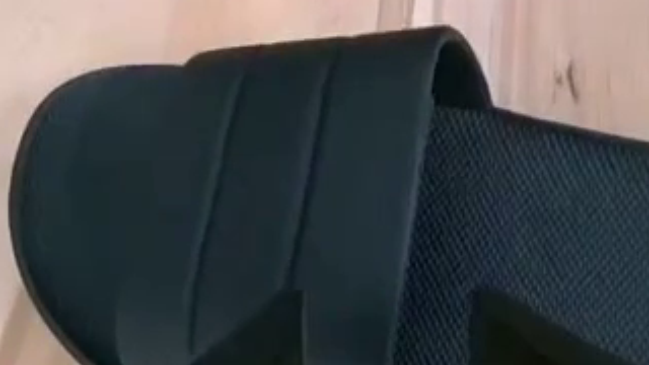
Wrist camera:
Question: Please give the three-axis offset from the jaws to the black slide at (309, 167). Round it. Answer in a sentence.
Answer: Reaching the black slide at (309, 167) means the fingers travel 0.02 m left, 0.01 m up and 0.04 m forward.

